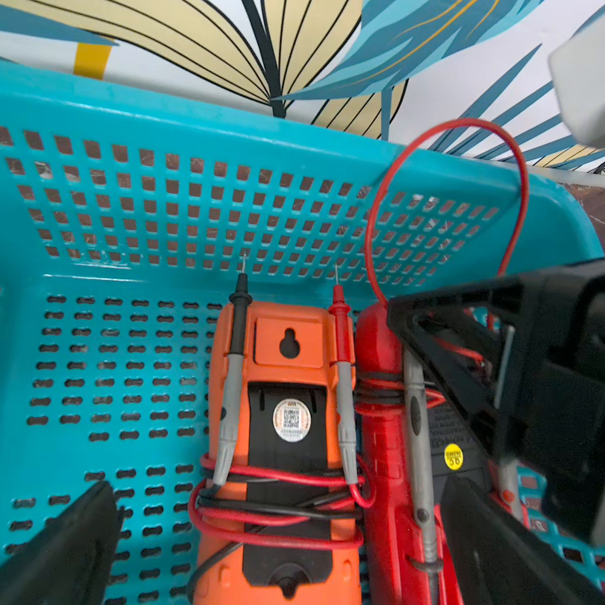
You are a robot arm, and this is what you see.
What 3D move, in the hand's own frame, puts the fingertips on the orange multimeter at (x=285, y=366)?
0.2 centimetres to the right; 2.6 centimetres down; 8.9 centimetres forward

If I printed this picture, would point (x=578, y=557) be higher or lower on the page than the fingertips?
lower

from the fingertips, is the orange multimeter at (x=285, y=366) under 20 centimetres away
yep

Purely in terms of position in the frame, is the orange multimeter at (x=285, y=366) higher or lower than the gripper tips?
higher

